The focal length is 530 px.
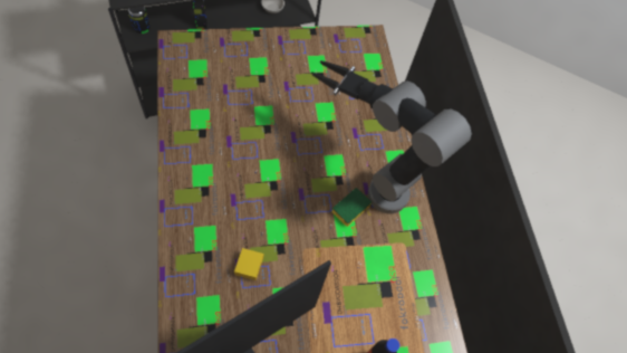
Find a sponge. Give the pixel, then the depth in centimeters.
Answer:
(351, 207), 158.2 centimeters

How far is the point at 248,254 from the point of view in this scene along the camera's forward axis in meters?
1.484

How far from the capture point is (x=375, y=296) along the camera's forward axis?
1489 mm

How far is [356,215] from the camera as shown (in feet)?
5.155

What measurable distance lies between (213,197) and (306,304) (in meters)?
0.489

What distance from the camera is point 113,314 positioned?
2240 mm

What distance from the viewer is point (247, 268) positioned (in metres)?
1.464

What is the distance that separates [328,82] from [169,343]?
0.819 metres

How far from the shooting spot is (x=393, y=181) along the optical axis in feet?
4.827

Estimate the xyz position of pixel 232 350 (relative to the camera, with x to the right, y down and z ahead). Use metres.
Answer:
(-0.181, 0.392, 1.203)

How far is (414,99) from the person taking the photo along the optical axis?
4.504ft

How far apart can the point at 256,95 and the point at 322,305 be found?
73.4 centimetres

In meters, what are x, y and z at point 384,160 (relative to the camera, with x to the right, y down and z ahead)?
(0.231, -0.053, 1.701)

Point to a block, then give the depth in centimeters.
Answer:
(249, 264), 147.1 centimeters

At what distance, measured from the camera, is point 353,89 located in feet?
4.777

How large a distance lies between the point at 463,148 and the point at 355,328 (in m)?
0.730
